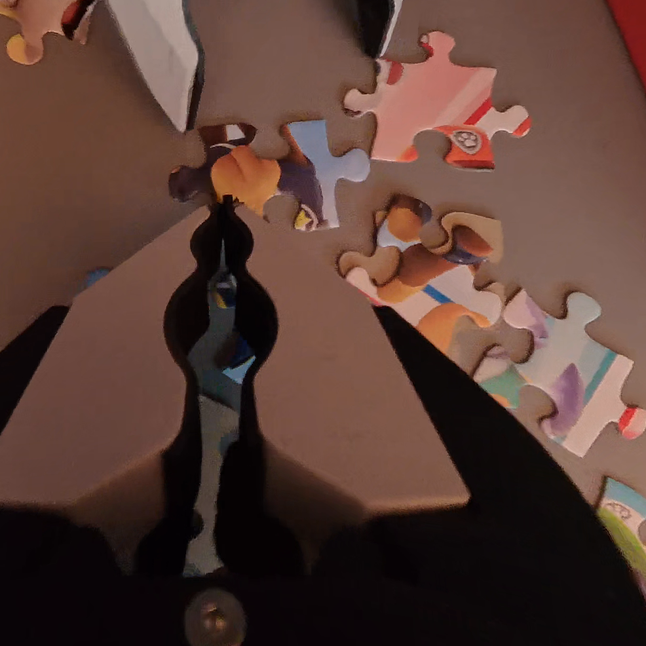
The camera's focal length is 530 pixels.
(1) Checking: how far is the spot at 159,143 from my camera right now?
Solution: About 5.7 inches from the camera.
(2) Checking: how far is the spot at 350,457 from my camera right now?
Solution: About 2.9 inches from the camera.
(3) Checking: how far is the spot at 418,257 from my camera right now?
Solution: About 6.5 inches from the camera.
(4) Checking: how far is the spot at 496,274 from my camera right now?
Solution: About 6.7 inches from the camera.
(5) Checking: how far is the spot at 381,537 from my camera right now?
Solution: About 2.6 inches from the camera.
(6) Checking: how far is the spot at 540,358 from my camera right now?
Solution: About 6.8 inches from the camera.
